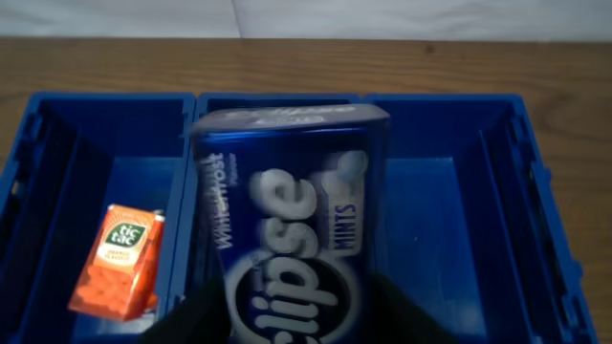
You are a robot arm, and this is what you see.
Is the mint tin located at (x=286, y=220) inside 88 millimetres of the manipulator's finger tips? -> Yes
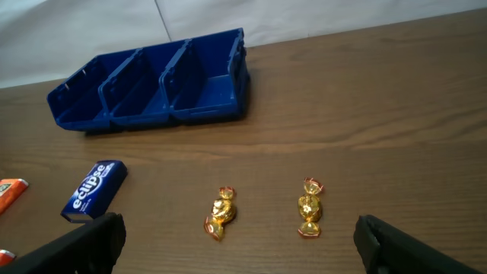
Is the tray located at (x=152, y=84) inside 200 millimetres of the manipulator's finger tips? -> No
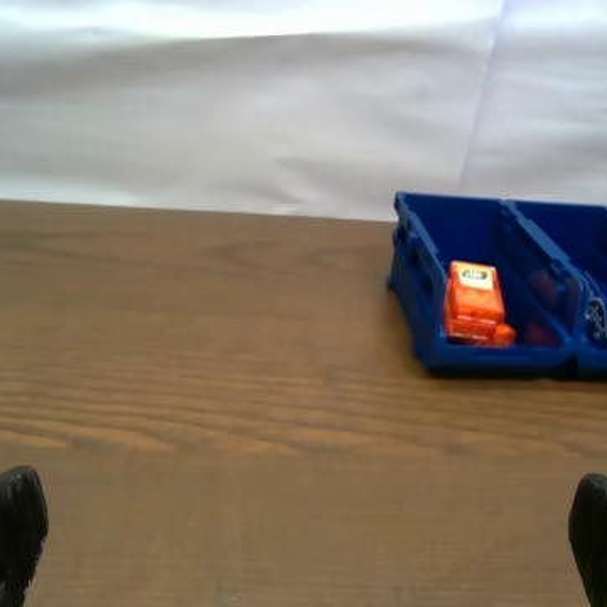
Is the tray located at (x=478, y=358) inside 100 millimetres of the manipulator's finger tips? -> No
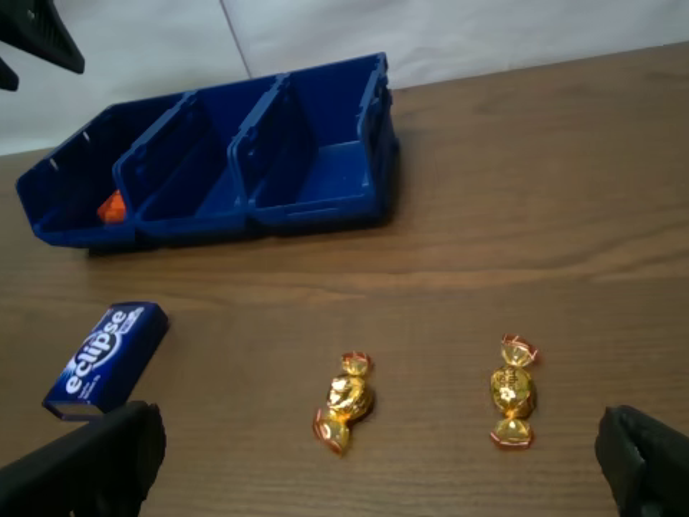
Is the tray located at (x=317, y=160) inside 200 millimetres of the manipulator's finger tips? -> No
